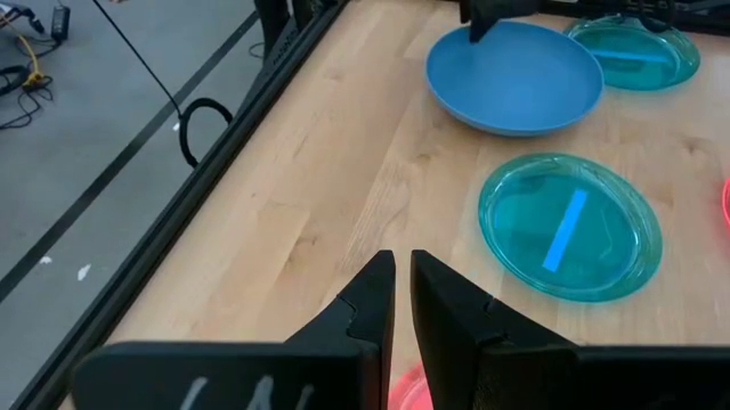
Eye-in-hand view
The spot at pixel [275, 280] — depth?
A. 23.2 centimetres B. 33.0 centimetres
B
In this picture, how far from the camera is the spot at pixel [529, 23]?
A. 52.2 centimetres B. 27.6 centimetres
A
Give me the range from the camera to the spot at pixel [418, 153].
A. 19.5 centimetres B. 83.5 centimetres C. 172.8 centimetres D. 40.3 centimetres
D
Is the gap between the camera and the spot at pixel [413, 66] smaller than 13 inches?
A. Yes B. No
B
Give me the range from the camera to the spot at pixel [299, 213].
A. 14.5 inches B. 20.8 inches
A
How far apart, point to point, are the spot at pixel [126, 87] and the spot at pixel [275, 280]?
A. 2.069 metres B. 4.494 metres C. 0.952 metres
A
